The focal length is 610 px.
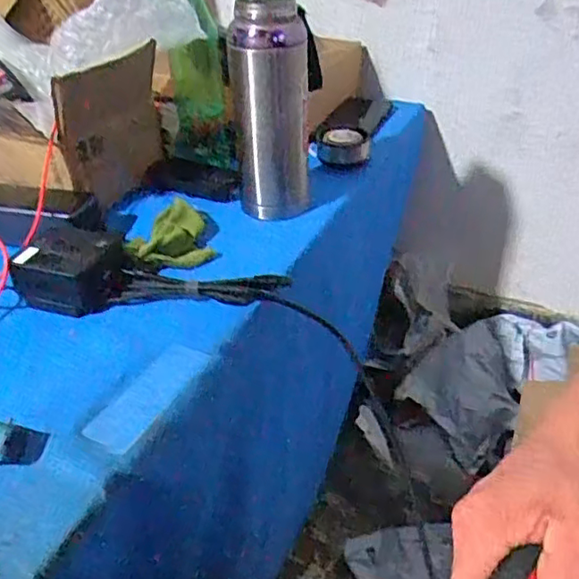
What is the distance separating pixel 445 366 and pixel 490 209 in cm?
27.9

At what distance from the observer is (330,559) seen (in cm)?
99.2

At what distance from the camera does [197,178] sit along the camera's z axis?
0.731 metres

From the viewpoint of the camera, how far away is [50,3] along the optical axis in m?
0.843

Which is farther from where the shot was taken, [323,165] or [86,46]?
[323,165]

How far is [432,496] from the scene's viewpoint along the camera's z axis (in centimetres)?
102.8

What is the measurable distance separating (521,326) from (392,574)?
0.461 meters

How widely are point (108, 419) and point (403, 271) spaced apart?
68.1cm

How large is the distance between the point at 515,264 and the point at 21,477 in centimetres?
90.8

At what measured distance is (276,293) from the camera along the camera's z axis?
1.879ft

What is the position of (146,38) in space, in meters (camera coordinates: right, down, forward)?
(-0.150, -0.262, 0.649)

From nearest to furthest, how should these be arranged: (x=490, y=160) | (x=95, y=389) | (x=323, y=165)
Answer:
(x=95, y=389)
(x=323, y=165)
(x=490, y=160)

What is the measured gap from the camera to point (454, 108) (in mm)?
1082

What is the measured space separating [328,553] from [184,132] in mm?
694

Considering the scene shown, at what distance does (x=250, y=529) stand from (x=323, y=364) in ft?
0.558

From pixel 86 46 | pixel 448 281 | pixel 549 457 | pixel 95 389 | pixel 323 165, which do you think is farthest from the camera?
pixel 448 281

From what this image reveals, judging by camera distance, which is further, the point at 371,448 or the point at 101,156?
the point at 371,448

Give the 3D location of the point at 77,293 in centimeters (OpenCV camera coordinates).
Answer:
(-18.9, 0.4, 54.9)

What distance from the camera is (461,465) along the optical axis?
1.043 meters

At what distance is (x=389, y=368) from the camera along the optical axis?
1064mm

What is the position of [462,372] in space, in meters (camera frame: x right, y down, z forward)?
(0.300, 0.143, 1.062)

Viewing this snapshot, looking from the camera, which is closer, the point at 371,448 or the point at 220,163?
the point at 220,163

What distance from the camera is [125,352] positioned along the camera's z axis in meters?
0.508
